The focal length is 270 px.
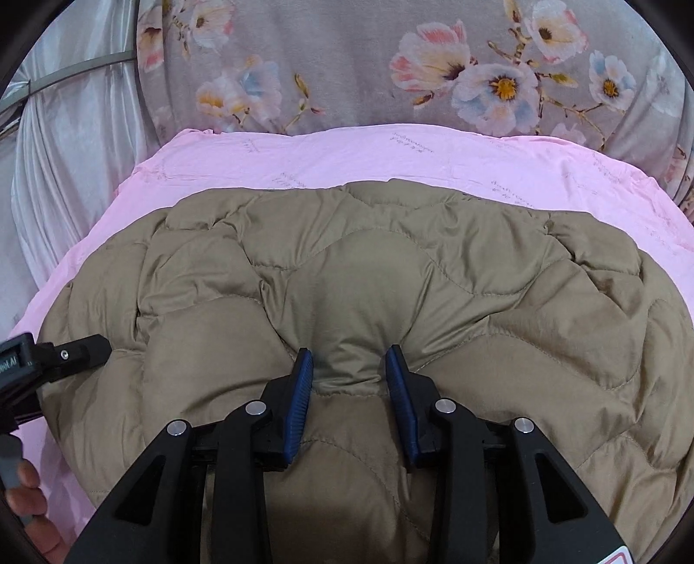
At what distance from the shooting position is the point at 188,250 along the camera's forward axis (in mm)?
146

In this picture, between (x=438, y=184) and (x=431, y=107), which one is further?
(x=431, y=107)

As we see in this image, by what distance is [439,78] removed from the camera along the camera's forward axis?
0.418 m

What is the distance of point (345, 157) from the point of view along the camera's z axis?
1.407ft

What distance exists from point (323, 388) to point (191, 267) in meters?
0.104

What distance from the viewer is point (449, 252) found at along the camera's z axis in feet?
0.463

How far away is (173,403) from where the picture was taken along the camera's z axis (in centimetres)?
8.9

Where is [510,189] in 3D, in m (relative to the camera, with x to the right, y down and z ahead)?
(0.231, -0.144, 0.313)

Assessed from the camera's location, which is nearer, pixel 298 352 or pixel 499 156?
pixel 298 352

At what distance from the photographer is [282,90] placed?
49.7 cm

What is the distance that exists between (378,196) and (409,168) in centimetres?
25.2

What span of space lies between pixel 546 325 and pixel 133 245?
0.259m

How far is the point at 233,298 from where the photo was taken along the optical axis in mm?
132

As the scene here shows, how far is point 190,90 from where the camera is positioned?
49.2cm

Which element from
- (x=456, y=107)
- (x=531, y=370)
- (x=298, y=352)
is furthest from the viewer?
(x=456, y=107)

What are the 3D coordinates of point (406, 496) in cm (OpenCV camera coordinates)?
(1.9, 6.7, 6.8)

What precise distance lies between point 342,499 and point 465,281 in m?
0.114

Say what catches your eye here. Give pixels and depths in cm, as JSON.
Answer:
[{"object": "grey floral bedcover", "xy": [390, 65], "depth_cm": 41.4}, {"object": "pink sheet", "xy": [347, 152], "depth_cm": 44.3}, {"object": "khaki quilted jacket", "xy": [369, 269], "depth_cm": 12.6}]
